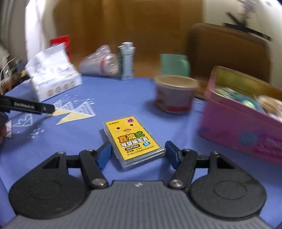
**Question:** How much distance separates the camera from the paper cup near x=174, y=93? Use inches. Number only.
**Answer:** 8.5

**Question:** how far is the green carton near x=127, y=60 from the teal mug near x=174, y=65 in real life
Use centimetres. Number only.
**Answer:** 16.2

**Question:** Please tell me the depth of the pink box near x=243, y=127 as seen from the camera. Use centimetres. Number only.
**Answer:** 12.3

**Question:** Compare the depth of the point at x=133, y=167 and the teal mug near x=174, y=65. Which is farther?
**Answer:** teal mug near x=174, y=65

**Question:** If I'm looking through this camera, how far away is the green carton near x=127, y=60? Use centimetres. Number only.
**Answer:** 41.5

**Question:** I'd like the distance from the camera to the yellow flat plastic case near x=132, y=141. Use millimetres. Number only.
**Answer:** 151

